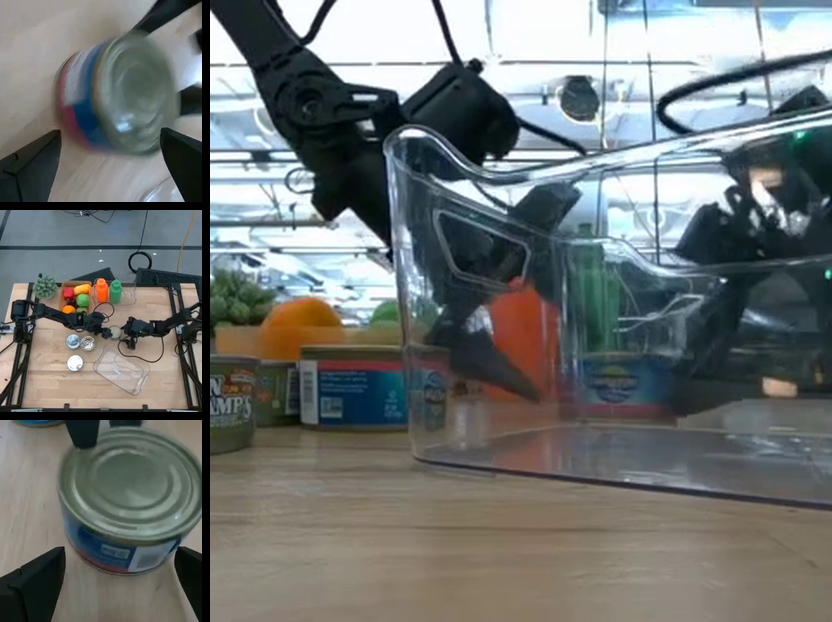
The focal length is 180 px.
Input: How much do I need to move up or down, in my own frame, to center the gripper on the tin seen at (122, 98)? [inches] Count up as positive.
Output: 1.0
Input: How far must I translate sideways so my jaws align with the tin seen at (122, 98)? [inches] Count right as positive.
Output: 0.2
